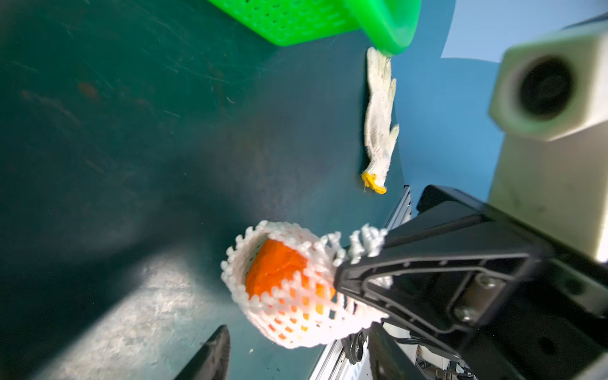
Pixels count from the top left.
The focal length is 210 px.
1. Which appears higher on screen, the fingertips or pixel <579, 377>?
The fingertips.
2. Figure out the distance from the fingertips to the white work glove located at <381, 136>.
30.7 centimetres.
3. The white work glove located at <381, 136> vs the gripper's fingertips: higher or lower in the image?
Higher.
